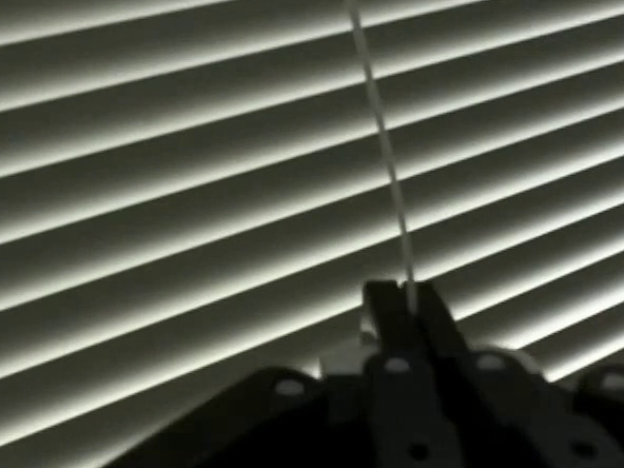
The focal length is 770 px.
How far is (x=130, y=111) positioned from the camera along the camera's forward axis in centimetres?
25.1

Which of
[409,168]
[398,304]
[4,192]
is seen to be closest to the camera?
[398,304]

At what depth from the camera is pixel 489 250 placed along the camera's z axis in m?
0.329

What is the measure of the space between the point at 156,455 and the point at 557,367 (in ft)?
0.903

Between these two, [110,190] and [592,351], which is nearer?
[110,190]

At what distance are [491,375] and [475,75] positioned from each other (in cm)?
22.4

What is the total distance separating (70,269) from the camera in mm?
247

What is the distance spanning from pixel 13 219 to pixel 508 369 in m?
0.169

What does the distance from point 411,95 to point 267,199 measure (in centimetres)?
7.8

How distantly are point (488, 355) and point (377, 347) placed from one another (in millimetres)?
21

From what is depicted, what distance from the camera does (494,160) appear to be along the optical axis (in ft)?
1.086

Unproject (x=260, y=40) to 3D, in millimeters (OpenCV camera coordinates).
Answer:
(-18, -69, 275)

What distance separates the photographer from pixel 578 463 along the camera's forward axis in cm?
9.7

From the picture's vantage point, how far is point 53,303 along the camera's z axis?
245 mm

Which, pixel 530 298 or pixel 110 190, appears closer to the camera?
pixel 110 190

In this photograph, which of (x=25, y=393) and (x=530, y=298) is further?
(x=530, y=298)

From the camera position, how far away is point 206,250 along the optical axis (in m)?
0.269

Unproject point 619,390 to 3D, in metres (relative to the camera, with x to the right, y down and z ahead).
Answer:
(0.046, 0.024, 0.120)

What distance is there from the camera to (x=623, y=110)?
1.185 feet

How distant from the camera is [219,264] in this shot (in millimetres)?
271

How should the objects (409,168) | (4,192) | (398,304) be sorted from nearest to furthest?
(398,304), (4,192), (409,168)

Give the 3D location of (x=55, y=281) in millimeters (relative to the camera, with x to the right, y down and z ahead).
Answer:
(-83, 15, 245)

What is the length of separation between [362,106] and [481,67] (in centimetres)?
6.3
